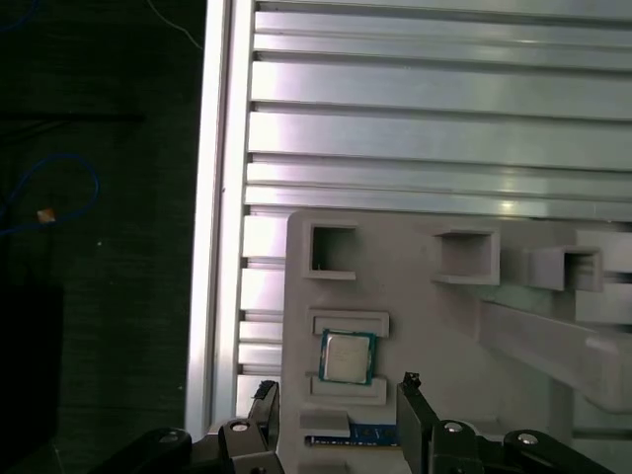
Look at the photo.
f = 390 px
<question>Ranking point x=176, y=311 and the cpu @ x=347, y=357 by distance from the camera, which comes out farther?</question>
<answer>Of point x=176, y=311 and the cpu @ x=347, y=357, the more remote from the camera is point x=176, y=311.</answer>
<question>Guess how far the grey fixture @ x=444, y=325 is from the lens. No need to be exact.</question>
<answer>Measured from the camera, the grey fixture @ x=444, y=325 is 29 centimetres away.</answer>
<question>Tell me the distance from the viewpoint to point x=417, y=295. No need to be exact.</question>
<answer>From the look of it, point x=417, y=295 is 29 centimetres from the camera.</answer>
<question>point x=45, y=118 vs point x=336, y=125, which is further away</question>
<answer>Comparing point x=336, y=125 and point x=45, y=118, the more distant object is point x=45, y=118.</answer>
